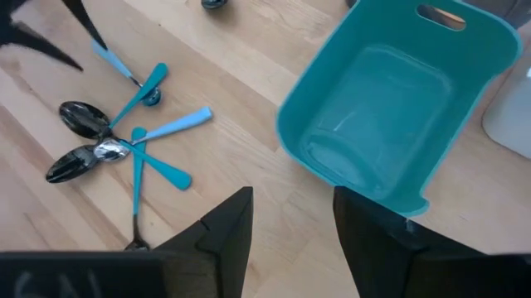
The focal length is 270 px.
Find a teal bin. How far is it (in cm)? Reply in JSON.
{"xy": [315, 108], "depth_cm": 30.8}
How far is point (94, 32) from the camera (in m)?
0.32
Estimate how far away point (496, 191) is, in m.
0.27
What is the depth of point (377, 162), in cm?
29.0
